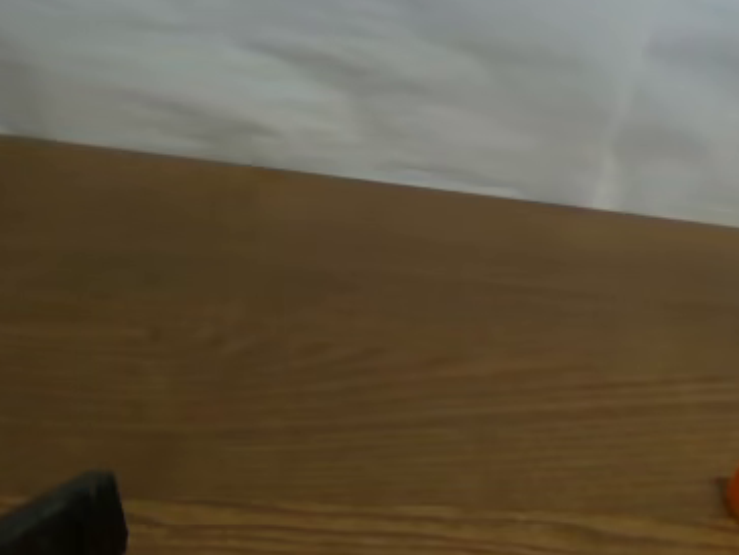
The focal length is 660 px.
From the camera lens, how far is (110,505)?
0.334 ft

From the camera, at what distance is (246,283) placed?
1.505 feet

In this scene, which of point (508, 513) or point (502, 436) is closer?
point (508, 513)

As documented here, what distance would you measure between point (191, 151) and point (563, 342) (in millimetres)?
370

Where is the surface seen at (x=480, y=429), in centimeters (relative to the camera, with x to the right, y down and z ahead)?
(6.2, 8.4, 36.0)

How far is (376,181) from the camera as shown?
0.63 meters

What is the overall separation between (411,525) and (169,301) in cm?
21.6

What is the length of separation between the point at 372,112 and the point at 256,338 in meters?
0.27

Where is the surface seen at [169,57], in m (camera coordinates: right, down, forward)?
(-0.163, -0.181, 0.558)

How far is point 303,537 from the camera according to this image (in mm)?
291

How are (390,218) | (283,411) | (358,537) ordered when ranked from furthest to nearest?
(390,218) → (283,411) → (358,537)

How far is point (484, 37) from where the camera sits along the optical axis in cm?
54.5

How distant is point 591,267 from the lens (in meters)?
0.54

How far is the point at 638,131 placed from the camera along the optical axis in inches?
23.54

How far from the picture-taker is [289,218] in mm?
548

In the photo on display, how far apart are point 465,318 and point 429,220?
14.8 centimetres

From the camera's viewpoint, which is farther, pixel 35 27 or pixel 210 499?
pixel 35 27

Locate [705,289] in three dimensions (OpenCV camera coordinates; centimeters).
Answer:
(28.6, 1.0, 53.5)

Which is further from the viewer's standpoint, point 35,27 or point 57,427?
point 35,27

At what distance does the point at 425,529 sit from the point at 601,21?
44.0 centimetres

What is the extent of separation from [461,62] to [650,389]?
1.040 ft

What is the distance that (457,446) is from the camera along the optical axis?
0.35 m

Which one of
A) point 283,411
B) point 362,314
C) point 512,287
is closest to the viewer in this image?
point 283,411
